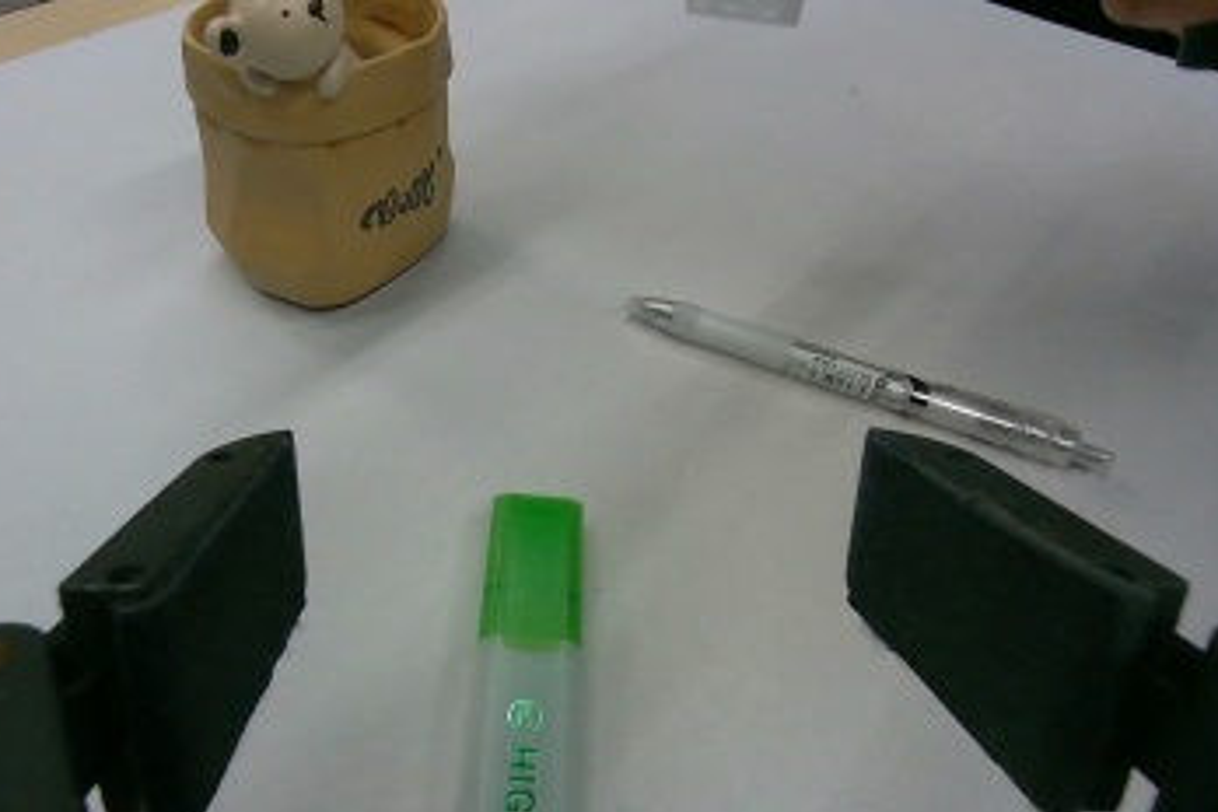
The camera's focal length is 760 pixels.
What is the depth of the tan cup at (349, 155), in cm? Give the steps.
True span ≈ 7.5 cm
Opposite edges: (204, 155), (449, 155)
Apparent span = 449 - 204 = 245 px
Depth = focal length · true span / apparent span = 760 · 7.5 / 245 = 23.3 cm
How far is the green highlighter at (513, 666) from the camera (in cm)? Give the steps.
True span ≈ 2.3 cm
Opposite edges: (476, 666), (577, 667)
Apparent span = √((577 - 476)² + (667 - 666)²) = 101 px
Depth = focal length · true span / apparent span = 760 · 2.3 / 101 = 17.3 cm
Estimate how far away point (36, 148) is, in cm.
30.5
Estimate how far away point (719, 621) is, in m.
0.192
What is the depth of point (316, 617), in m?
0.187
